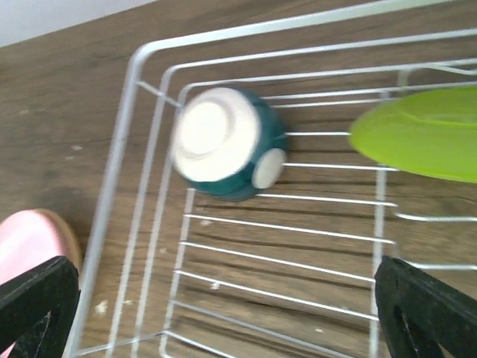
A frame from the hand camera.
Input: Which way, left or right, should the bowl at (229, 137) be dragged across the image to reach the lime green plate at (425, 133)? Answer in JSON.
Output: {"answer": "right"}
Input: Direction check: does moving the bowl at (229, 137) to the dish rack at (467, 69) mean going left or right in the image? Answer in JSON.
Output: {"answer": "right"}
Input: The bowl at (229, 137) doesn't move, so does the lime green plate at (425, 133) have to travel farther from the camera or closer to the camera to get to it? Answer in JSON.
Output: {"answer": "farther"}
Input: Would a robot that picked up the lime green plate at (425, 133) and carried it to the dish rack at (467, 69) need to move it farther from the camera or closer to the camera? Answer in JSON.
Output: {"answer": "farther"}
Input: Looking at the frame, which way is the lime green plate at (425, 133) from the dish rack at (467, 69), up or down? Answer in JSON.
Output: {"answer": "down"}
